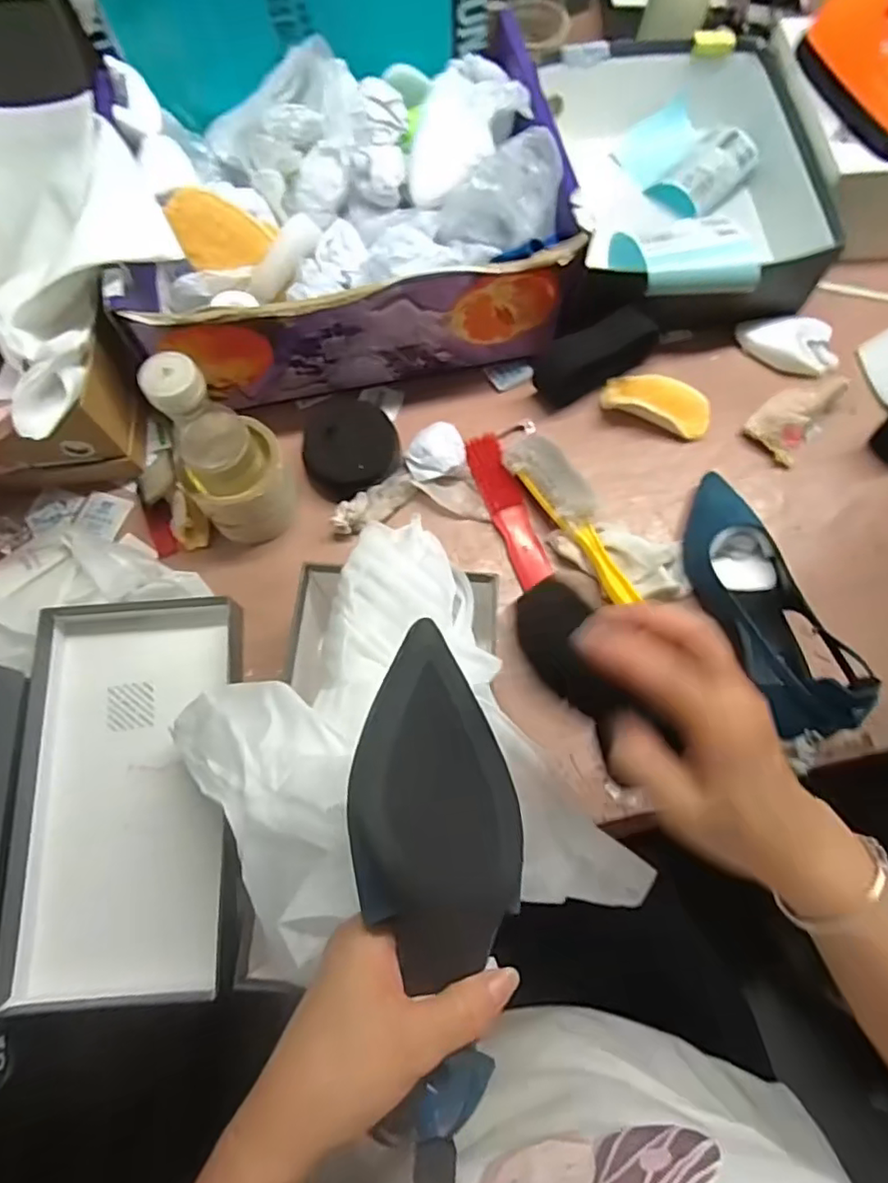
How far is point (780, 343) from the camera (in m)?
0.625
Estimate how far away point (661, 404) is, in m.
0.593
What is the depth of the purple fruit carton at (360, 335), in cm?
59.6
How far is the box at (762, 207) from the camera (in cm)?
66.1
